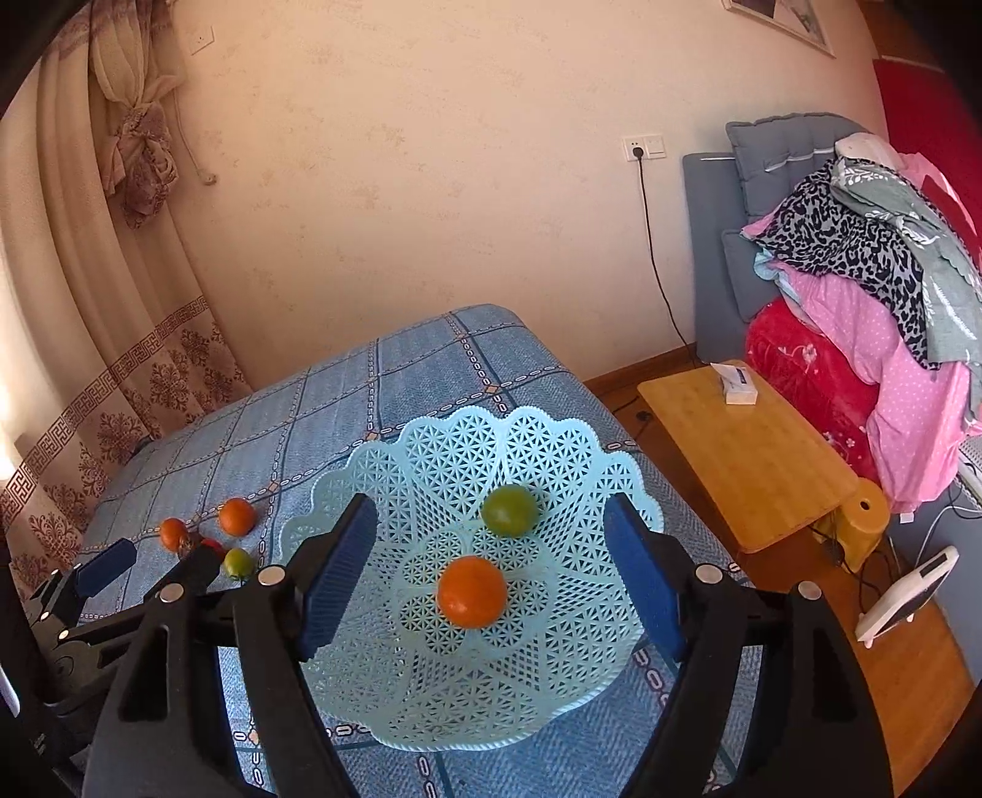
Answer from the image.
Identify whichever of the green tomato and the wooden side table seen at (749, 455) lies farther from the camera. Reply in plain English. In terms of distance to the camera, between the green tomato and the wooden side table the larger belongs to the wooden side table.
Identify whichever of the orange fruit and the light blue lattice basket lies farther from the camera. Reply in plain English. In terms of distance to the camera, between the orange fruit and the light blue lattice basket the larger belongs to the orange fruit.
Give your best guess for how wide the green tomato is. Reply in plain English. Measured across, the green tomato comes to 3.4 centimetres.
